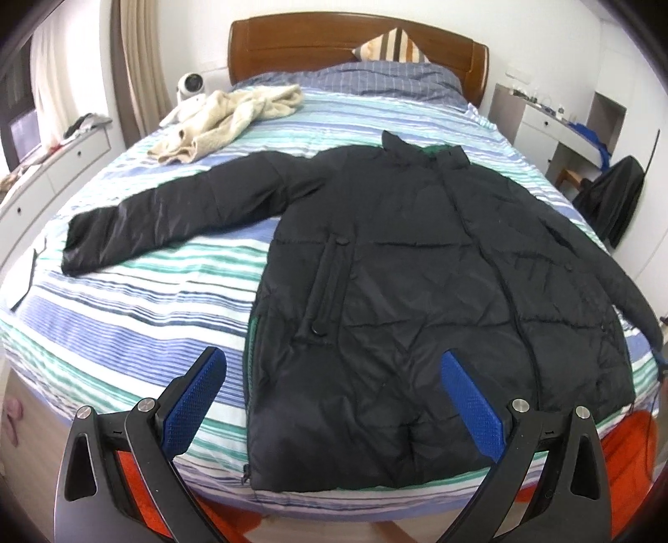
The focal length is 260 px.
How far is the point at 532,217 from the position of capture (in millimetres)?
373

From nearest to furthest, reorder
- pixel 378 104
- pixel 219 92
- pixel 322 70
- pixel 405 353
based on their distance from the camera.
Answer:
pixel 405 353 < pixel 219 92 < pixel 378 104 < pixel 322 70

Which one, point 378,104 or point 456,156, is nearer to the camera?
point 456,156

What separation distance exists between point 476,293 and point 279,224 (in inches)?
9.49

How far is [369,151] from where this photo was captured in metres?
0.491

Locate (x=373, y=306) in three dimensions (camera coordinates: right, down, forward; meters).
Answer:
(0.036, 0.026, 0.226)

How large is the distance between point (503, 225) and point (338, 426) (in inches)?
14.29

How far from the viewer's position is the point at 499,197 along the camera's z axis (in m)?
0.418

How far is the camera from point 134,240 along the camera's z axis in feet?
0.954

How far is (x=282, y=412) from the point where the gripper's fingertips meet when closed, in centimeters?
6.9

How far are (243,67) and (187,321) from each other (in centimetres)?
185.1

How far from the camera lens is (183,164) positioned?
464mm

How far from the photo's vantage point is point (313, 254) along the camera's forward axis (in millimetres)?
272

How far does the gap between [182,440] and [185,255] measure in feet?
0.957

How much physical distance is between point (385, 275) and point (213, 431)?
0.685 feet

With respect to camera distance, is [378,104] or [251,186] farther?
[378,104]

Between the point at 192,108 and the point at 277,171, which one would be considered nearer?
the point at 277,171

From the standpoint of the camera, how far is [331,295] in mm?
235

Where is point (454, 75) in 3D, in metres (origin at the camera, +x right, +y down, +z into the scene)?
(0.768, -1.273, 1.128)

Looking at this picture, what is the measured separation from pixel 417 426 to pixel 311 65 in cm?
184.7

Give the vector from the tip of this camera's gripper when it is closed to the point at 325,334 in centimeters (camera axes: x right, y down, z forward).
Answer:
(-0.6, 1.3, 8.0)

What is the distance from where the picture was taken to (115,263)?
0.277 meters

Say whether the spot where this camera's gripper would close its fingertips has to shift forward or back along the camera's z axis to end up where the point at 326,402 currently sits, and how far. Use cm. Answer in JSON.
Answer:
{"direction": "forward", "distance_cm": 3.2}

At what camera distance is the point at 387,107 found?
36.25 inches

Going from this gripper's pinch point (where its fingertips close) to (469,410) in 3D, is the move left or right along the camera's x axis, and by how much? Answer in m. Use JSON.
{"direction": "right", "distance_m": 0.050}

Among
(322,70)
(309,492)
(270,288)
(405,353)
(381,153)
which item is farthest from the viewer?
(322,70)

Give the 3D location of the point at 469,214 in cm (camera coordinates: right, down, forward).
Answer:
(21.5, -9.7, 35.8)
